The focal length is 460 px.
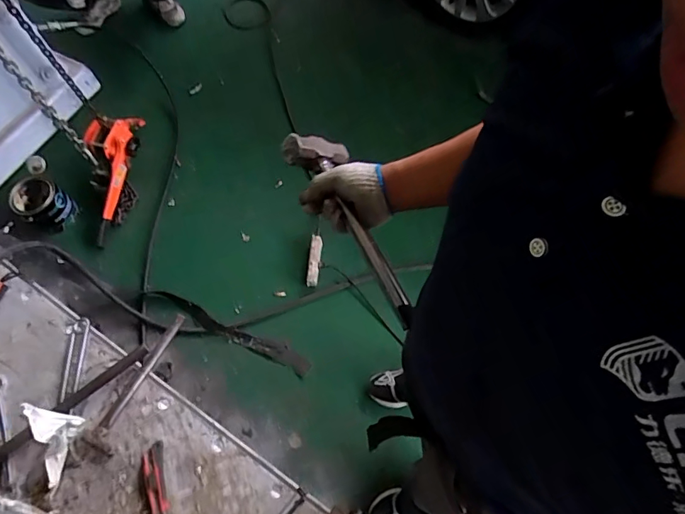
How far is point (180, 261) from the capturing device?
5.642ft

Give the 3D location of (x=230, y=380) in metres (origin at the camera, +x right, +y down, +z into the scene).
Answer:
(-0.357, 0.393, 1.474)

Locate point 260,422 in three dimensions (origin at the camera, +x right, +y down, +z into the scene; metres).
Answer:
(-0.251, 0.507, 1.417)

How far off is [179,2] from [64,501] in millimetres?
1967

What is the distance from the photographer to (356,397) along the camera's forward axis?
1.41m

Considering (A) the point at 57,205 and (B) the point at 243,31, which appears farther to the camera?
(B) the point at 243,31

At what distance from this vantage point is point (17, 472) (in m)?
0.90

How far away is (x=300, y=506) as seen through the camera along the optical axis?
0.87 meters

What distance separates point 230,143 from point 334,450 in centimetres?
138.8

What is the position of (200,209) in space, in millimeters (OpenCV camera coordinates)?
(-537, -180, 1753)

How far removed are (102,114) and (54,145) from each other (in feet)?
0.64

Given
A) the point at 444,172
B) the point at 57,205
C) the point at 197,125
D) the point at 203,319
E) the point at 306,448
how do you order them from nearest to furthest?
the point at 444,172 < the point at 306,448 < the point at 203,319 < the point at 57,205 < the point at 197,125

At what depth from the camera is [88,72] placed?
5.175ft

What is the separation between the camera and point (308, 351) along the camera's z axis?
147.1 centimetres

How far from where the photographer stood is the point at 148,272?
1660mm

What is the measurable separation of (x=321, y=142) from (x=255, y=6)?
197.4cm

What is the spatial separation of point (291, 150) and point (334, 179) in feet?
0.25

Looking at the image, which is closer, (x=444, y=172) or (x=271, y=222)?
(x=444, y=172)

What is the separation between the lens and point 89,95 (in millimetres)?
1570

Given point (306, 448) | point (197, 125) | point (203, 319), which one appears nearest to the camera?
point (306, 448)

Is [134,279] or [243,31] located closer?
[134,279]

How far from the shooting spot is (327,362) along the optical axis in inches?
57.17

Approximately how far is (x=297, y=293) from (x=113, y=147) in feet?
2.75
